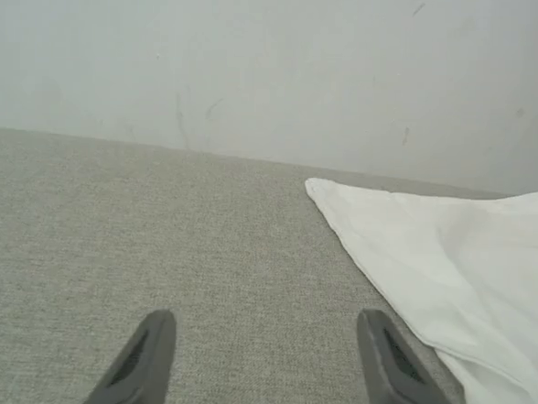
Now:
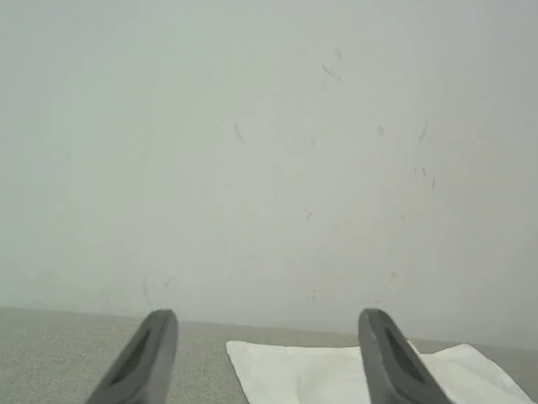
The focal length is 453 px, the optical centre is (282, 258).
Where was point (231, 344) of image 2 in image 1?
[311, 184]
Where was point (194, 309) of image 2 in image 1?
[246, 142]
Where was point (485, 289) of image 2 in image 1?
out of view
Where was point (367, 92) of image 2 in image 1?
out of view
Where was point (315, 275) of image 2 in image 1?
[411, 107]
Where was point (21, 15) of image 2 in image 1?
out of view
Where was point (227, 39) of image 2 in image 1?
out of view
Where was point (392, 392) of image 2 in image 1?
on the gripper
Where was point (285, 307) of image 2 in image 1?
[365, 151]
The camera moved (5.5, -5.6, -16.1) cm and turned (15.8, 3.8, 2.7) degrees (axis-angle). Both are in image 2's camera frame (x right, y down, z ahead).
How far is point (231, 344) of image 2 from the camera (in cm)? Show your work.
Same point in image 1: (311, 184)
Lens distortion: small
Without the rotation = (311, 184) rotated by (-15.8, -3.8, -2.7) degrees = (280, 309)
Disparity in x = 280 - 231 = 49 px
Pixels from centre = 280 - 282 = -2 px
Depth = (focal length * move right - pixels from centre * move ahead) / disparity = (453 * 5.5 - (-2) * (-16.1)) / 49 = (2491.5 - 32.2) / 49 = 2459.3 / 49 = 50.2 cm
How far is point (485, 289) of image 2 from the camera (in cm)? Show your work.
Same point in image 1: out of view, so can't triangulate
Depth by eye ~ 74.9 cm
